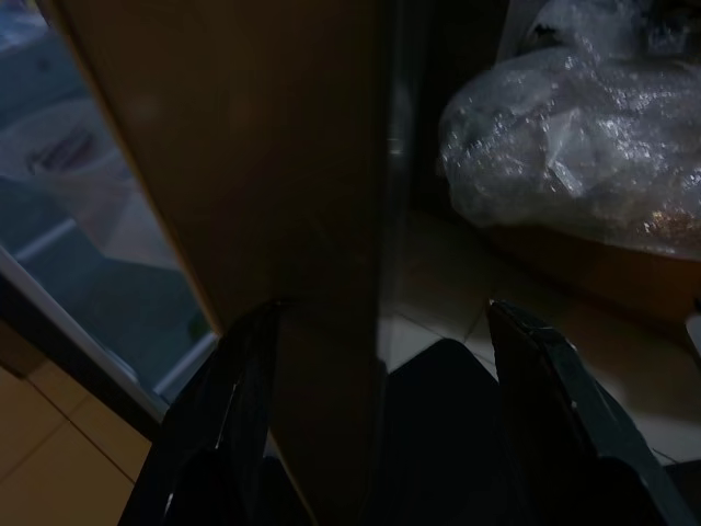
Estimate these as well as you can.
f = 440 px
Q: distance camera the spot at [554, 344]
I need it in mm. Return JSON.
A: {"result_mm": 81}
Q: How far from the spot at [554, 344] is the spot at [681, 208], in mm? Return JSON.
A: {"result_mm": 716}
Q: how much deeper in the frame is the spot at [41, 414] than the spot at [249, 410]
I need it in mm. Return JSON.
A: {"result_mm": 756}
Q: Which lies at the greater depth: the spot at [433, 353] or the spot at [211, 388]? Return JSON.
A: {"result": "spot at [433, 353]"}
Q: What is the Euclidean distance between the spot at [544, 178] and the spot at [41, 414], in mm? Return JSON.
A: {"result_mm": 1009}
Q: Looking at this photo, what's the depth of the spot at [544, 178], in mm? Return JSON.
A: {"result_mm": 672}
